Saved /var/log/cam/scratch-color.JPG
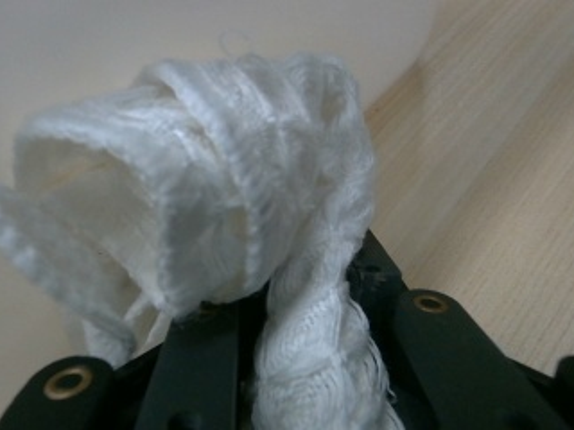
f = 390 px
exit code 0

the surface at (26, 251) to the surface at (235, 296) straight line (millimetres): 39
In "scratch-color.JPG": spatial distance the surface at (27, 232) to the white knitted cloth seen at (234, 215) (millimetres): 39
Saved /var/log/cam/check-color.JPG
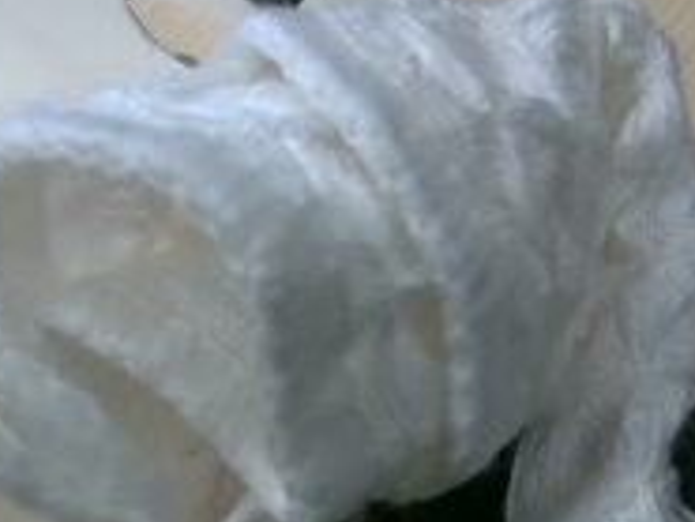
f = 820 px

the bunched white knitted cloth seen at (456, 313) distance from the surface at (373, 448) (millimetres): 15
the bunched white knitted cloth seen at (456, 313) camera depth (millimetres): 62
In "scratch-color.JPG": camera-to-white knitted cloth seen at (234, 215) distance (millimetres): 65
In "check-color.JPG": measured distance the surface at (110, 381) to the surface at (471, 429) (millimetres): 34
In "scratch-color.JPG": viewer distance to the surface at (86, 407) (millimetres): 52
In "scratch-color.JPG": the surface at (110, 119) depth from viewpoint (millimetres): 61
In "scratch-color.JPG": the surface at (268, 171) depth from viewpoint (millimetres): 65
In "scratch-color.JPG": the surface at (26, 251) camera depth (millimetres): 67
